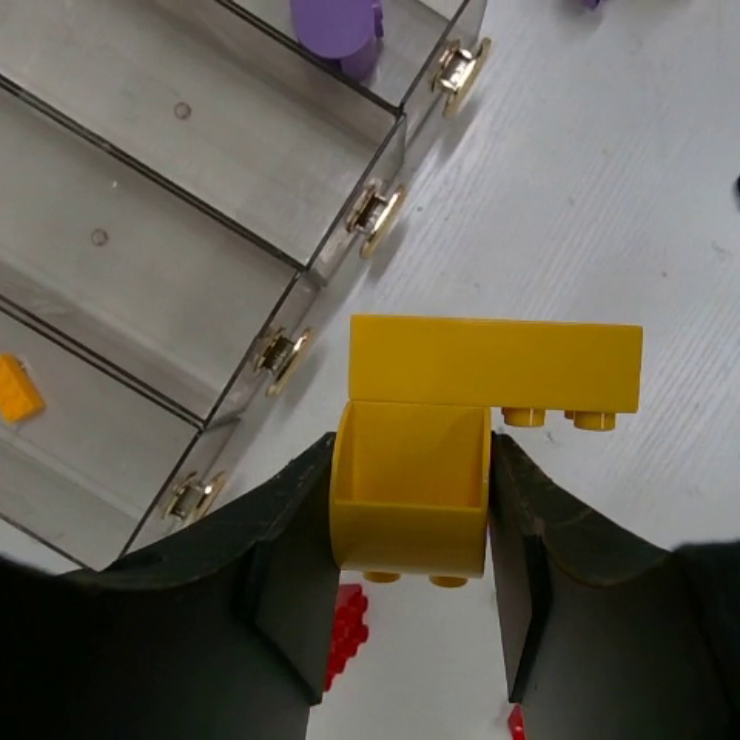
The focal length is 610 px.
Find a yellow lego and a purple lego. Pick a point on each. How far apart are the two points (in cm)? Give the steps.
Yellow lego: pixel (6, 384), depth: about 30.1 cm
Purple lego: pixel (343, 31), depth: about 28.2 cm
Difference in the image plane: about 24.0 cm
Depth difference = 30.1 - 28.2 = 1.9 cm
Straight-line distance = sqrt(difference in the image plane^2 + depth difference^2) = sqrt(24.0^2 + 1.9^2) = 24.1 cm
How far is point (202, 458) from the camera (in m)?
0.282
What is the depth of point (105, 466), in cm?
31.5
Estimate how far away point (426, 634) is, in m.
0.327
